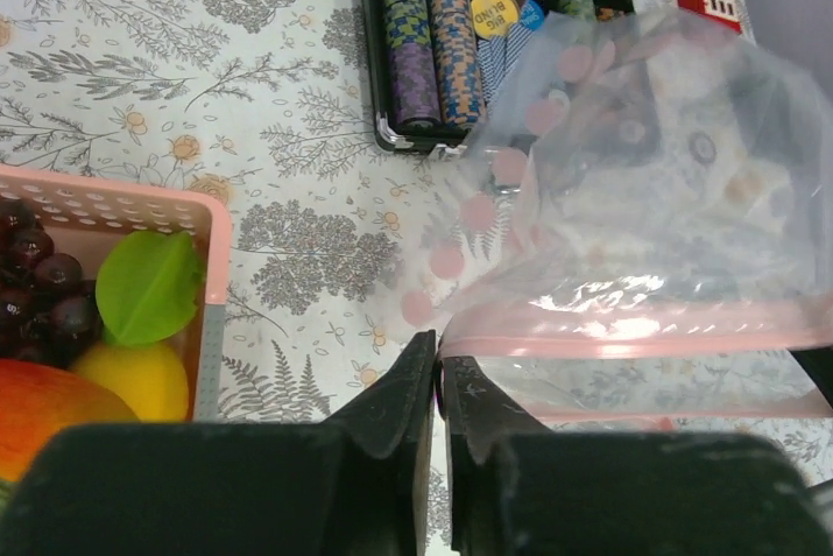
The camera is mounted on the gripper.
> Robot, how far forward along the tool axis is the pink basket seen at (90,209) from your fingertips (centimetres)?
Still 14.5 cm.
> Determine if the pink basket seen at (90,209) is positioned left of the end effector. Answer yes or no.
yes
